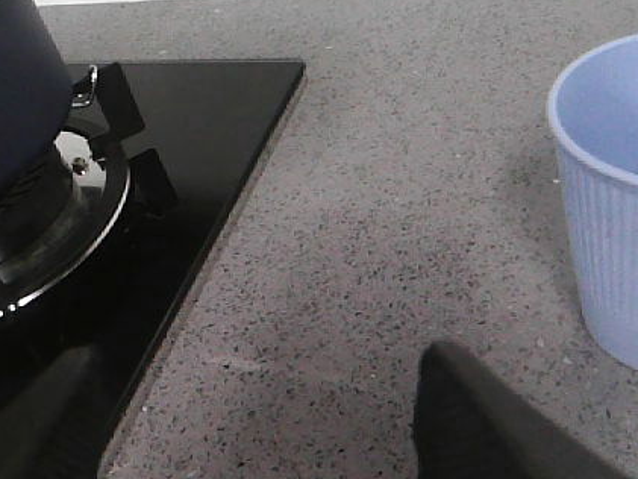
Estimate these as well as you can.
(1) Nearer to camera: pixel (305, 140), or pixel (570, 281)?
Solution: Pixel (570, 281).
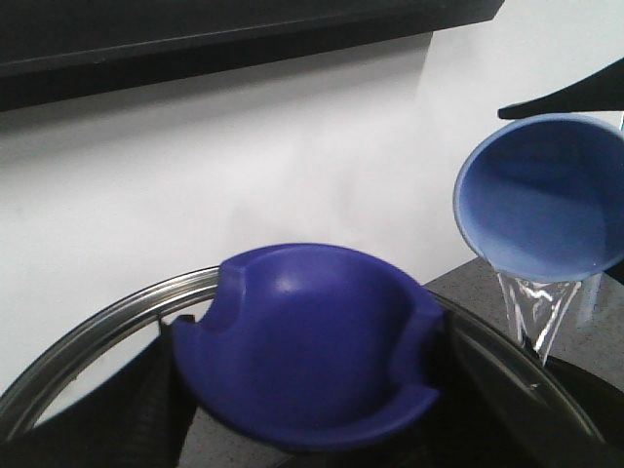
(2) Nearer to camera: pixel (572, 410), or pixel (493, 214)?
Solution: Pixel (572, 410).
